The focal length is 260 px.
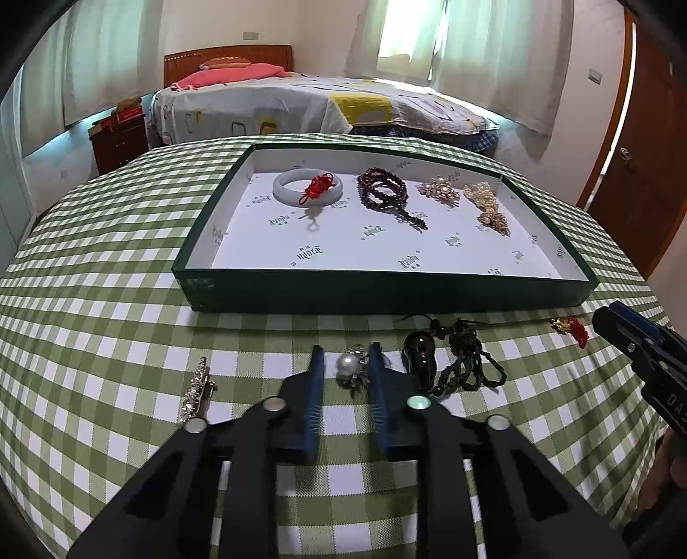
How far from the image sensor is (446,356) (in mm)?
139

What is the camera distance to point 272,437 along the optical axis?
0.06m

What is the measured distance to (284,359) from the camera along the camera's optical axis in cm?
12.8

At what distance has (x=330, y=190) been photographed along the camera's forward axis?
23.0 cm

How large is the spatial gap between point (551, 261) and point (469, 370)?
0.20 meters

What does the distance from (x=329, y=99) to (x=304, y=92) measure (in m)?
0.09

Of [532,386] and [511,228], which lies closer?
[532,386]

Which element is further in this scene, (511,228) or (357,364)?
(511,228)

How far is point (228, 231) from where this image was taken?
190mm

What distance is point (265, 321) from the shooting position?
0.14 metres

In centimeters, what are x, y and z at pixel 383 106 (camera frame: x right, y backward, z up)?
(9.4, -57.0, 47.6)

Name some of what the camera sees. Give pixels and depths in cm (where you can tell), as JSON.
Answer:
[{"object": "red tassel", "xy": [569, 330], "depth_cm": 16.1}, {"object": "brown door", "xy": [644, 151]}, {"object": "wooden nightstand", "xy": [118, 144]}, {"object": "silver clip", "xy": [199, 389], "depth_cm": 10.1}, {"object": "pearl ring", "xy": [351, 367]}, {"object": "gold brooch", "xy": [438, 191], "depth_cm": 26.7}]

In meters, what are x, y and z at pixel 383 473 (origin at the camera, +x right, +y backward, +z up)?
(0.016, -0.094, -0.081)

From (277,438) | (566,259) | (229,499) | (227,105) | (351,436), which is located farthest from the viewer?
(227,105)

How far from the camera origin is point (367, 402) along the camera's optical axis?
0.386 ft

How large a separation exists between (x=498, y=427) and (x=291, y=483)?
0.08m

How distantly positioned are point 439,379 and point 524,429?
0.211 feet

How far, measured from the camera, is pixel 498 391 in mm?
125
